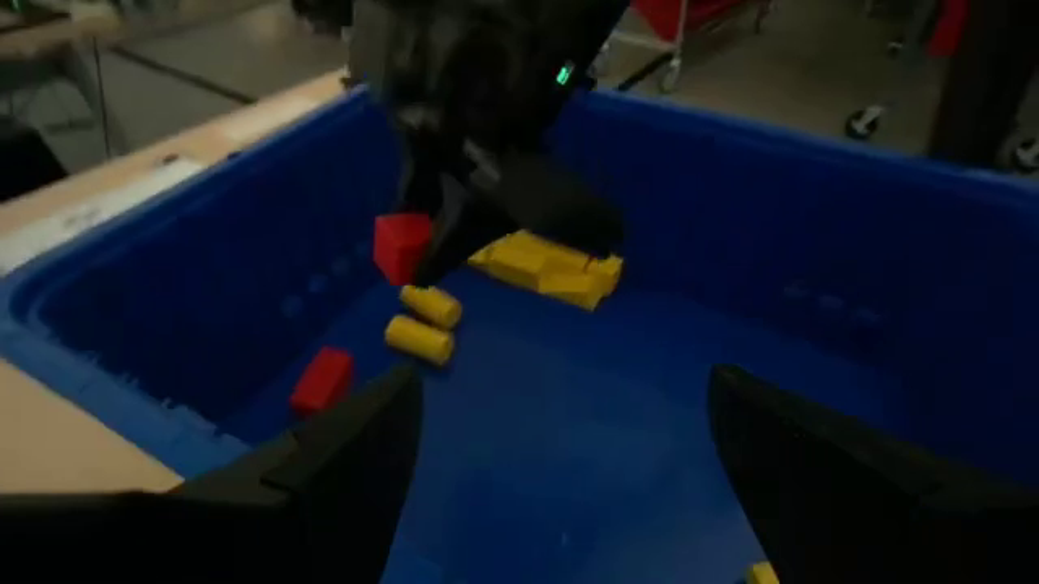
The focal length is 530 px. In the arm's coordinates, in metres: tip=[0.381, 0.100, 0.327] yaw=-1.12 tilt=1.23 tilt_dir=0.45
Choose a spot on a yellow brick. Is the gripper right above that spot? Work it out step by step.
Yellow brick: pixel (572, 289)
Spot straight below the gripper: below the picture
Error right in the picture ≈ 0.037 m
Error up in the picture ≈ 0.360 m
Picture right, in the arm's axes = (cos(yaw), sin(yaw)) = (cos(-1.12), sin(-1.12)) = (0.436, -0.900)
Picture up, in the arm's axes = (-sin(yaw), cos(yaw)) = (0.900, 0.436)
Move = error right × picture right + error up × picture up = 0.037 × (0.436, -0.900) + 0.360 × (0.900, 0.436) = (0.340, 0.124) m
New position = tip + move = (0.381, 0.100) + (0.340, 0.124) = (0.721, 0.224) m
Distance to move = √(0.340² + 0.124²) = 0.362 m
Lined up (within 0.02 m)? 0.362 ≥ 0.02, so no
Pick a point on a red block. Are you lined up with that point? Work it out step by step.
Red block: pixel (406, 227)
Spot straight below the gripper: below the picture
Error right in the picture ≈ -0.079 m
Error up in the picture ≈ 0.190 m
Picture right, in the arm's axes = (cos(yaw), sin(yaw)) = (cos(-1.12), sin(-1.12)) = (0.436, -0.900)
Picture up, in the arm's axes = (-sin(yaw), cos(yaw)) = (0.900, 0.436)
Move = error right × picture right + error up × picture up = -0.079 × (0.436, -0.900) + 0.190 × (0.900, 0.436) = (0.137, 0.154) m
New position = tip + move = (0.381, 0.100) + (0.137, 0.154) = (0.518, 0.254) m
Distance to move = √(0.137² + 0.154²) = 0.206 m
Lined up (within 0.02 m)? 0.206 ≥ 0.02, so no
